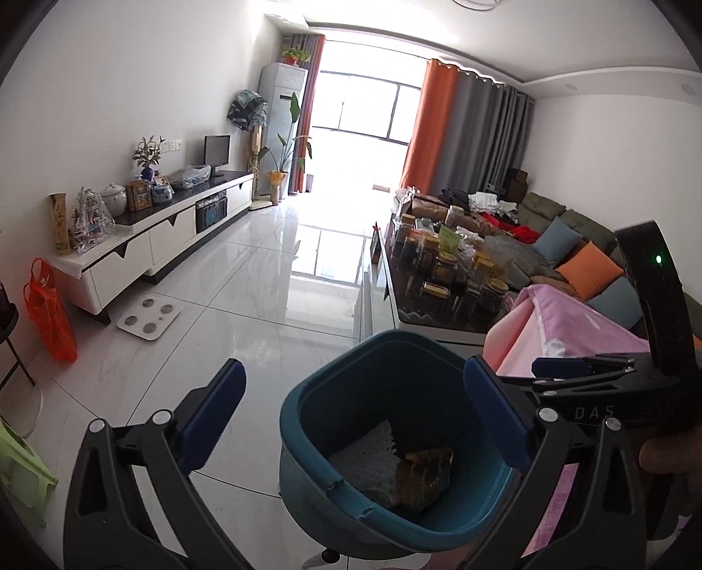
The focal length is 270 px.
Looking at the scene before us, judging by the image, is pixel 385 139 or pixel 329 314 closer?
pixel 329 314

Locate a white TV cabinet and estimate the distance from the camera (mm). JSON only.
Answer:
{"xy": [154, 245], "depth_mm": 1221}

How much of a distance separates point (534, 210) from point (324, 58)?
3.554m

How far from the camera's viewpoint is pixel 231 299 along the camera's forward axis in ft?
4.525

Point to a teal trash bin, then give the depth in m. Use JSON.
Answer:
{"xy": [307, 421], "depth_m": 0.211}

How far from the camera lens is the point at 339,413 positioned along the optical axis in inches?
10.08

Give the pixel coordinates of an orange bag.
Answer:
[48, 320]

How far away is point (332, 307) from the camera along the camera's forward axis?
1518 millimetres

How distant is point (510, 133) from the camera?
2901 millimetres

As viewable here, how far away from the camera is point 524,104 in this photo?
265.8 cm

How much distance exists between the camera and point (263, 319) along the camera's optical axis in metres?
1.299

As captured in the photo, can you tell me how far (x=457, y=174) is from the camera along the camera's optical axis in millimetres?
3345

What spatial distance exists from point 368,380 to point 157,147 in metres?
1.958

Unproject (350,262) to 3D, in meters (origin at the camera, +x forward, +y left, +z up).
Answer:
(2.073, 0.031, 0.157)

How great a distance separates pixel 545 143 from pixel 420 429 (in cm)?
385.8

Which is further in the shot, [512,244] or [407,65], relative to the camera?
[407,65]

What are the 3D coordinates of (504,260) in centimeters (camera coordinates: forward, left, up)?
(102.6, -64.1, 9.9)

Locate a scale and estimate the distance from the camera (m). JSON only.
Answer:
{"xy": [149, 313], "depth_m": 1.077}

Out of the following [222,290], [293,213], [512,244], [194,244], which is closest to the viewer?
[222,290]

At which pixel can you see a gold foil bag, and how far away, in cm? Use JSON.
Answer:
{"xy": [426, 478], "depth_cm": 26.0}

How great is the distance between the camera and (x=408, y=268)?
112.4 centimetres

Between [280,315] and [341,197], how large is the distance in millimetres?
3025
